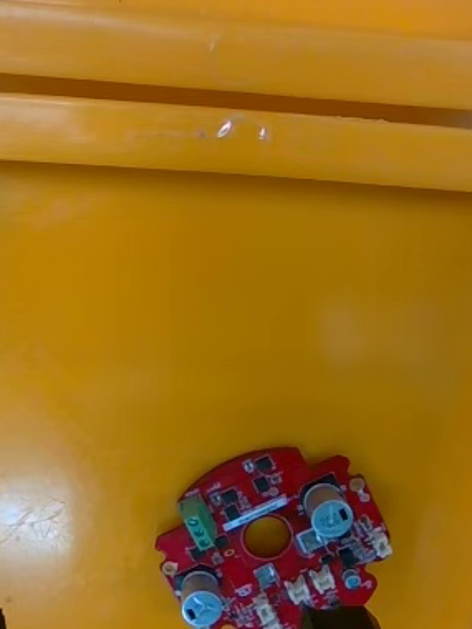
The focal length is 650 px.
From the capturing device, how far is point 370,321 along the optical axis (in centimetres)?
25.0

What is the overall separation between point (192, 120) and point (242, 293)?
0.094 m

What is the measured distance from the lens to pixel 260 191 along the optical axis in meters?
0.224

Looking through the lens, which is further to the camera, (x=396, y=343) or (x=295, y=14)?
(x=396, y=343)

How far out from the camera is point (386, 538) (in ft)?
0.874

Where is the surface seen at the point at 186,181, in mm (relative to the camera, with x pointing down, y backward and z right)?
(-45, -218, -17)

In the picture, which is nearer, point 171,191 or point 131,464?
point 171,191

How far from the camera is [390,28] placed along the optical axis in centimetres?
21.5

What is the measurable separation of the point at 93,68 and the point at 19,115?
20 mm

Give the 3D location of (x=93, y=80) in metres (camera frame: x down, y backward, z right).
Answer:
(-0.053, -0.144, -0.032)

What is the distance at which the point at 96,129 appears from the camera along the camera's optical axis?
148 mm

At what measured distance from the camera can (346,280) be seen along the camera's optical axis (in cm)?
24.3

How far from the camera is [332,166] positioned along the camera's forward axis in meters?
0.161

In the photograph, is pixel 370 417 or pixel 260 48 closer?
pixel 260 48

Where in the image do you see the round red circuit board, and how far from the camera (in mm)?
(250, 578), 269 mm

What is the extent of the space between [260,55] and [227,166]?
0.026 m

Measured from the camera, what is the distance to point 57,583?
0.268m

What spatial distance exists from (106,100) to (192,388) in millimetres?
127
